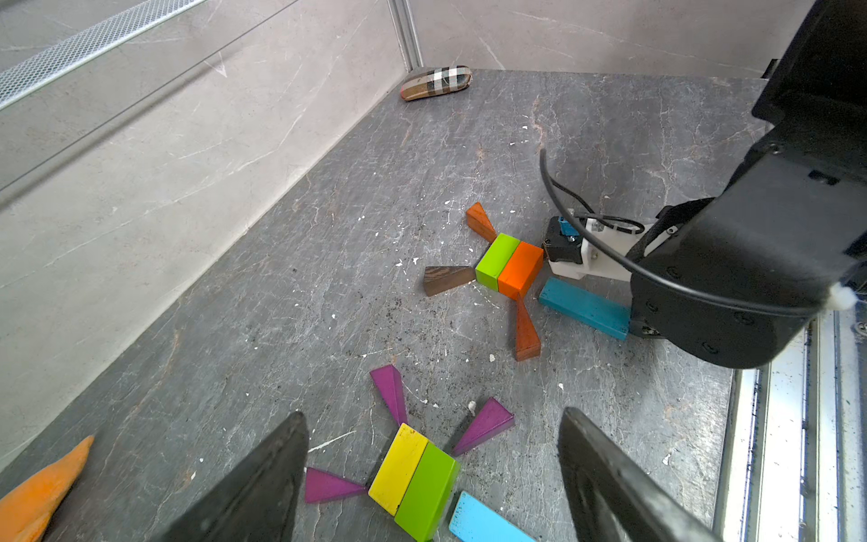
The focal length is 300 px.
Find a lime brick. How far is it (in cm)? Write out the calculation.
Position in the image: (497, 259)
Opposite edges: (484, 286), (507, 235)
Apparent size = sqrt((507 - 484)^2 + (286 - 235)^2) = 56 px
Real size: about 6.6 cm
Depth = focal length * real size / apparent size = 300 * 6.6 / 56 = 35.4 cm
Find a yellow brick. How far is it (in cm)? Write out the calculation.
Position in the image: (398, 469)
Opposite edges: (383, 461), (413, 476)
Apparent size = sqrt((413 - 383)^2 + (476 - 461)^2) = 34 px
Real size: about 2.9 cm
Depth = focal length * real size / apparent size = 300 * 2.9 / 34 = 25.6 cm
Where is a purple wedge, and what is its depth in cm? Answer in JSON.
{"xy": [483, 425], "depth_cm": 27.0}
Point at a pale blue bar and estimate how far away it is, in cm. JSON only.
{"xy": [483, 523], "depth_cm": 24.4}
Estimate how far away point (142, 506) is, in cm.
33.2
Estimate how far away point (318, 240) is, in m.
0.508
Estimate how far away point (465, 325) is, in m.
0.359
